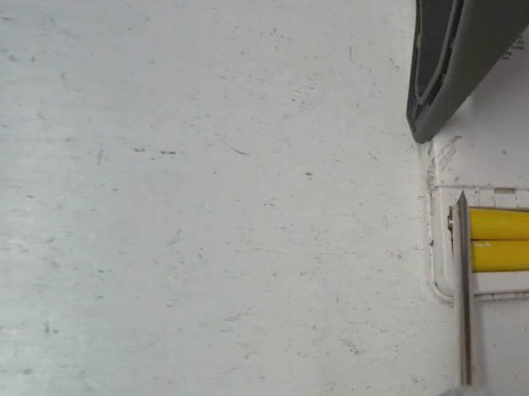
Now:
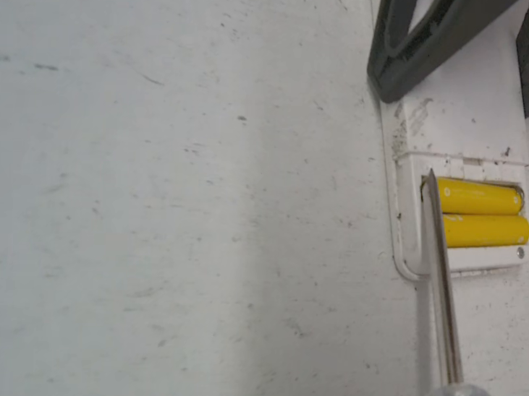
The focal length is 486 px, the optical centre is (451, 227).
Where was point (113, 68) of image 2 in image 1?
[212, 146]
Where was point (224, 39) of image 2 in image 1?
[294, 111]
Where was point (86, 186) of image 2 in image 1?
[194, 237]
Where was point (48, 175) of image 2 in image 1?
[169, 232]
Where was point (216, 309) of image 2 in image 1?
[286, 330]
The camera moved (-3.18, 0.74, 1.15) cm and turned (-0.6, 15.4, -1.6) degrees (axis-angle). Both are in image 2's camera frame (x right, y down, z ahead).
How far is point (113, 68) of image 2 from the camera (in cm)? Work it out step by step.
Match in image 1: (212, 146)
Lens distortion: small, but non-square pixels can throw off triangulation
Depth ≈ 11.4 cm
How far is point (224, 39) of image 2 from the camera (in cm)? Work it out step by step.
Match in image 1: (294, 111)
Lens distortion: small, but non-square pixels can throw off triangulation
Depth ≈ 13.2 cm
